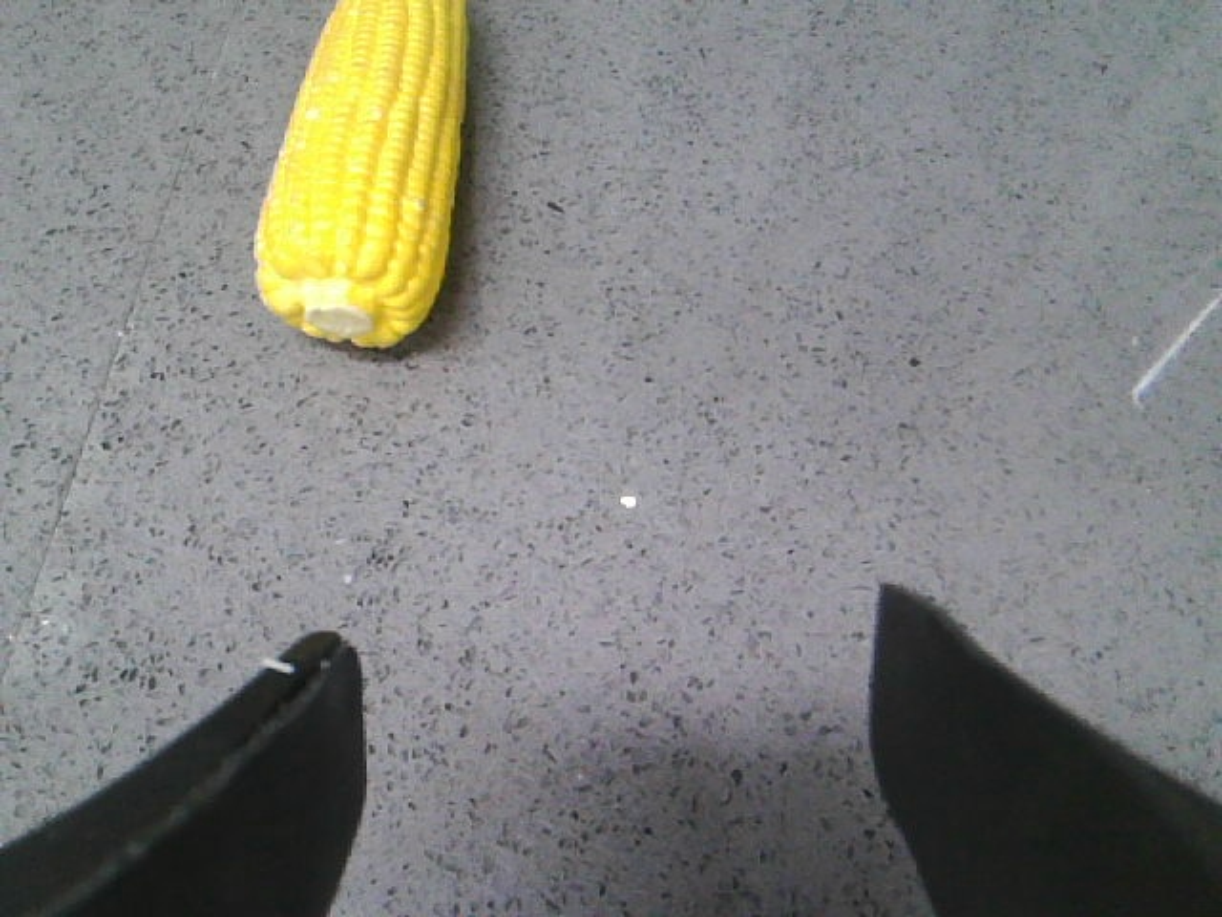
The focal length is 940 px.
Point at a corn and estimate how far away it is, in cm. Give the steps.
Pixel: (354, 220)
Endpoints: (279, 157), (455, 179)
Size in pixels = √((455 − 279)² + (179 − 157)²) = 177 px
Physical size ≈ 4.9 cm
Depth = focal length × physical size / size in pixels = 940 × 4.9 / 177 = 26.0 cm
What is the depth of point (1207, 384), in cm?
29.2
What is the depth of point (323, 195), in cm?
25.0
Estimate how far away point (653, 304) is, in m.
0.29
